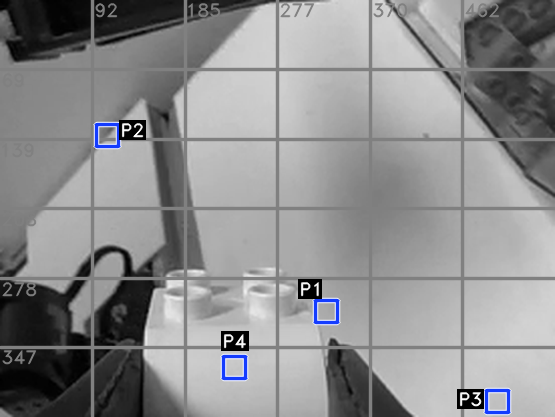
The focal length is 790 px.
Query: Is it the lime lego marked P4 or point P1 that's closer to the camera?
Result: the lime lego marked P4
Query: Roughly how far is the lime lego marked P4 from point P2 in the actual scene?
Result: 711 millimeters
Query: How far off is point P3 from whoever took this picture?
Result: 387 millimeters
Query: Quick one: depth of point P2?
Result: 818 millimeters
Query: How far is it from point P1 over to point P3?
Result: 141 millimeters
